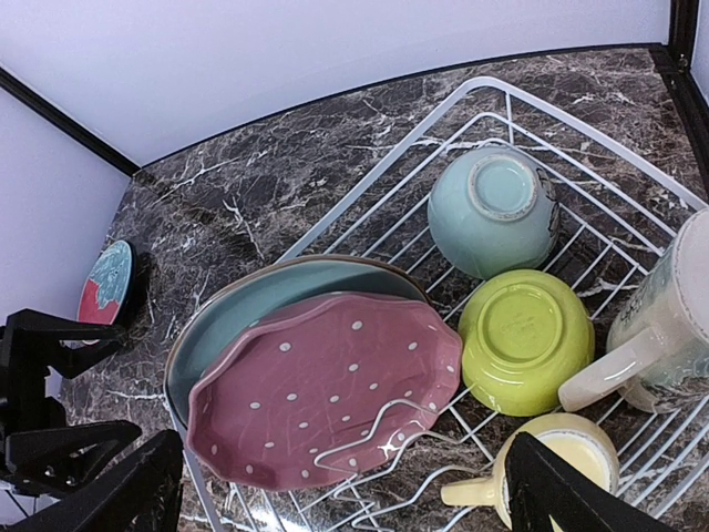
**Question:** From the camera's view, which way, left or right, would the yellow mug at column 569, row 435 need to slide to meet the gripper?
**Answer:** Left

**Question:** Which side of the yellow mug would you tap to send it toward the middle of the picture, right or left?
**Answer:** Right

**Question:** Going by the picture, should the lime-green bowl at column 525, row 327 be shifted right or left to make it more off-centre?
**Answer:** Right

